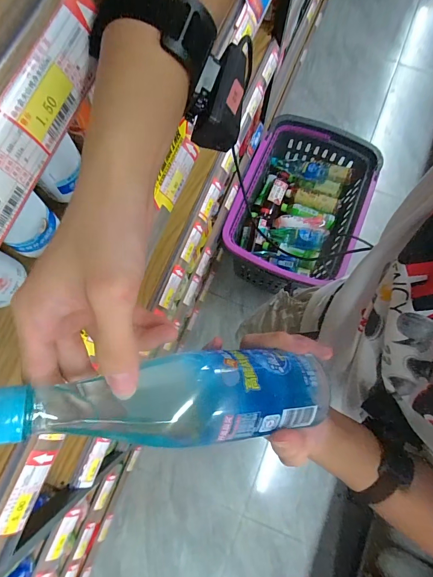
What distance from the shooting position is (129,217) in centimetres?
18.8

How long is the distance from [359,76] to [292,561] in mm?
2310

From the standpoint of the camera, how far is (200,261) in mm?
1102

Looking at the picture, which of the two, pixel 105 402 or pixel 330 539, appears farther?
pixel 330 539

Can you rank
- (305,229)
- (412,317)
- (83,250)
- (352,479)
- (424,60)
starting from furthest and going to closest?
(424,60) → (305,229) → (352,479) → (412,317) → (83,250)

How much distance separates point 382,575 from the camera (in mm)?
1154

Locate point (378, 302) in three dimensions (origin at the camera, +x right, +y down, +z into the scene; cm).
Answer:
(16.9, 1.5, 35.6)

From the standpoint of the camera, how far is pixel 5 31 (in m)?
0.186

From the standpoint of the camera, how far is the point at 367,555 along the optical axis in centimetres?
122.4

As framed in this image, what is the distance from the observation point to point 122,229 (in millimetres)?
183

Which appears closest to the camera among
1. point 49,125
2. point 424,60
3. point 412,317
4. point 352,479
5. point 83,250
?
point 83,250

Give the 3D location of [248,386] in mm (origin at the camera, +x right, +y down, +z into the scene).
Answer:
(22, 66, 229)

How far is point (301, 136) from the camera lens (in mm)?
1354

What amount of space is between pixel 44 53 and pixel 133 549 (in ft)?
5.366

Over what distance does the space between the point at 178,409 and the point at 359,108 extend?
2214mm

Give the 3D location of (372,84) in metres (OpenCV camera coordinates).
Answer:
(0.852, -1.113, 1.867)

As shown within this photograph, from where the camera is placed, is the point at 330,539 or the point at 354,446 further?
the point at 330,539

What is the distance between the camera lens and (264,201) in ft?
4.544

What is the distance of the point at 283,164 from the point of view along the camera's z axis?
139.9cm

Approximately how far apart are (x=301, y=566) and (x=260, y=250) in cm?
124.4

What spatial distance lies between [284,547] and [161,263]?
1.289m

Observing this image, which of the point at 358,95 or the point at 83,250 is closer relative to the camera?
the point at 83,250

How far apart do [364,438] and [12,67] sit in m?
0.411
